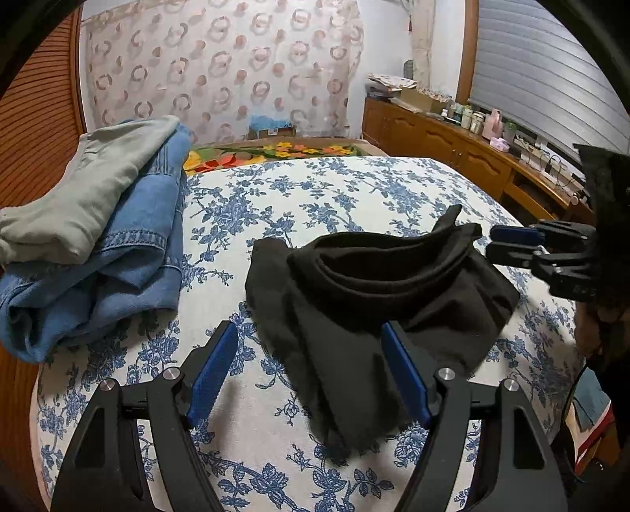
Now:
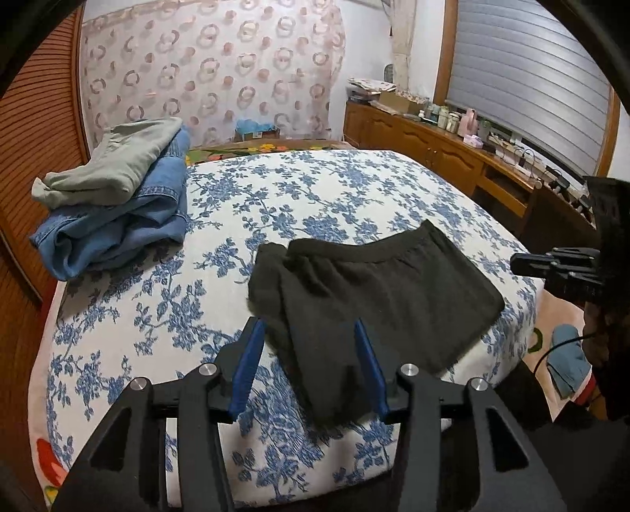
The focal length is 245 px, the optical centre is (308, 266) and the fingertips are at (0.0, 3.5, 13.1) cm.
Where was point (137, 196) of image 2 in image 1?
[101, 249]
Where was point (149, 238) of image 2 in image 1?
[125, 311]
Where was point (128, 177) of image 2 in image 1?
[79, 228]
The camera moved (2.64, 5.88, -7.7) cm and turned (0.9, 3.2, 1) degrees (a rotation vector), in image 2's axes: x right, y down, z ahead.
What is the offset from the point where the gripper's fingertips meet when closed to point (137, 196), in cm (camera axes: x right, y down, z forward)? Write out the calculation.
In image 1: (101, 249)
Lens distortion: noticeable, but triangulation still works here
With the camera's turn undone = (101, 249) rotated by (-0.9, -3.2, -1) degrees = (76, 256)
Shift in x = 76 - 137 = -61 px
Pixels from centre = 76 - 308 = -232 px
Depth = (focal length * move right - pixels from centre * move ahead) / shift = (245 * 2.64 - (-232) * (-7.7)) / (-61) = (646.8 - 1786.4) / (-61) = -1139.6 / (-61) = 18.7 cm
Right of the camera ≈ -16.6 cm
Down from the camera ≈ -6.8 cm
Offset = (right, down, depth) - fingertips = (-16.6, -6.8, 18.7) - (0.0, 3.5, 13.1) = (-16.6, -10.3, 5.6) cm
Between the fingers? no
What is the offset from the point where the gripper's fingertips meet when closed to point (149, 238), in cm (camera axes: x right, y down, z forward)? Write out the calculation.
In image 1: (125, 311)
Lens distortion: too large to triangulate
Depth ≈ 19.3 cm
Right of the camera ≈ -14.9 cm
Down from the camera ≈ -2.6 cm
Offset = (right, down, depth) - fingertips = (-14.9, -2.6, 19.3) - (0.0, 3.5, 13.1) = (-14.9, -6.1, 6.2) cm
Between the fingers? no
